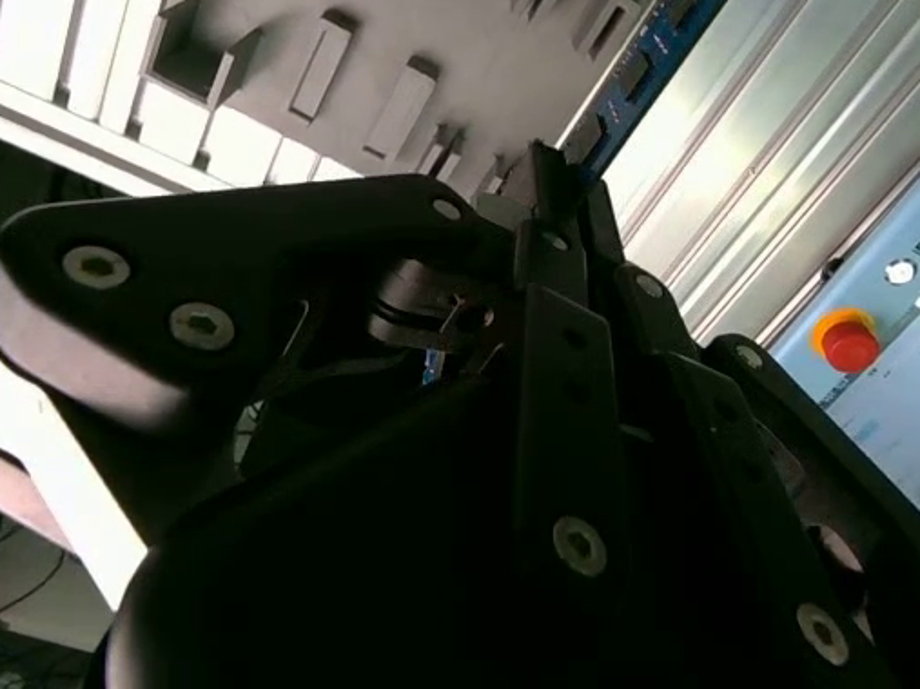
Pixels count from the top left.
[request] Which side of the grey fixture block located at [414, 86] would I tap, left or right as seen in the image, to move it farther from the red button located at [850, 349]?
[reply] Right
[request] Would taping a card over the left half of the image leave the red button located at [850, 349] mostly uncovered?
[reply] Yes
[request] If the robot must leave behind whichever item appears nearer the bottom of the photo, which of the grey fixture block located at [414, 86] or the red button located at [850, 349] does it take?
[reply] The grey fixture block
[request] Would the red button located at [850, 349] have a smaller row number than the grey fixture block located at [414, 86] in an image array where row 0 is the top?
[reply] No
